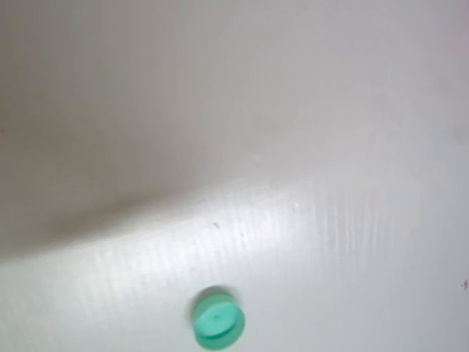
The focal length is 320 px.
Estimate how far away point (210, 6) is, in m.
0.116
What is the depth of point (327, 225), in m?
0.162
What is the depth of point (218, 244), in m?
0.148
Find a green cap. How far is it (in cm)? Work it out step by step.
Location: (218, 318)
Endpoints: (195, 336), (239, 307)
Size in the image = √((239 − 195)² + (336 − 307)²) = 53 px
True size ≈ 2.5 cm
Depth = focal length × true size ÷ size in the image = 320 × 2.5 ÷ 53 = 15.1 cm
